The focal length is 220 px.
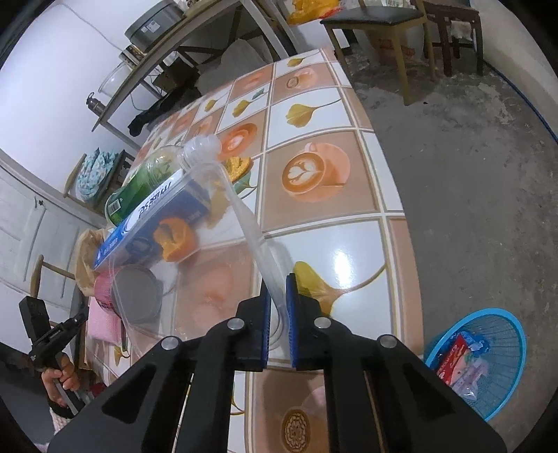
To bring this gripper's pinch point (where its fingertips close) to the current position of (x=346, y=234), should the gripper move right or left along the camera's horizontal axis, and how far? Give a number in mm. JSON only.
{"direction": "right", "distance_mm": 45}

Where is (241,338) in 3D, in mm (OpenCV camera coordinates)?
(-12, 38, 68)

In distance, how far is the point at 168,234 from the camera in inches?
8.12

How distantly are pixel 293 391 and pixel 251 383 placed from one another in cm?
3.2

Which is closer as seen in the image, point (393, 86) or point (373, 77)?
point (393, 86)

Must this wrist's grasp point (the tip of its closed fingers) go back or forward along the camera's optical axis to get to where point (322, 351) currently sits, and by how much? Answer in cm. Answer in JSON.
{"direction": "back", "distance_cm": 6.6}

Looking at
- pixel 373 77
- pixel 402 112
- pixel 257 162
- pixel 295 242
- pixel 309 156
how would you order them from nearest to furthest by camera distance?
1. pixel 295 242
2. pixel 309 156
3. pixel 257 162
4. pixel 402 112
5. pixel 373 77

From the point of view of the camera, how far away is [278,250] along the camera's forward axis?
156 mm

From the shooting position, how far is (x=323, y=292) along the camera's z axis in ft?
0.417

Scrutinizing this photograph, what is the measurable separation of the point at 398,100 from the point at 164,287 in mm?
1076

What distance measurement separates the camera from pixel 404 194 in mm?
583

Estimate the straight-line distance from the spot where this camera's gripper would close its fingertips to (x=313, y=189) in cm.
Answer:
8.1

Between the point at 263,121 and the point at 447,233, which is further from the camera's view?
the point at 447,233

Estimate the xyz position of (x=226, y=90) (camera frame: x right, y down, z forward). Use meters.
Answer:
(-0.106, -0.298, 0.382)

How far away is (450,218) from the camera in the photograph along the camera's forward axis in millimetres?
478

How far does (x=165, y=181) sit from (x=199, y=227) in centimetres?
6.5

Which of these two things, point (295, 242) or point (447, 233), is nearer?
point (295, 242)

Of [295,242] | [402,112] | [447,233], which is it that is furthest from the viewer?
[402,112]

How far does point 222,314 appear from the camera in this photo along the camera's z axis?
0.516ft

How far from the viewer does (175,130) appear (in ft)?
1.426

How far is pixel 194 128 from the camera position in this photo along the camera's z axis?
14.30 inches

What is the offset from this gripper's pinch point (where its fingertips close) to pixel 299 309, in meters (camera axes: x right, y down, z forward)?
(0.008, -0.004, -0.045)

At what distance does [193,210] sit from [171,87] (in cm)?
183.3

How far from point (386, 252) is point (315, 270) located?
0.153 ft

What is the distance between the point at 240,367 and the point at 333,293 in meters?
0.079

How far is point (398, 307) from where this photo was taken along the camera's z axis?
0.340 ft

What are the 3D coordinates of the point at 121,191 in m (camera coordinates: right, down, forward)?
(-0.221, -0.055, 0.247)
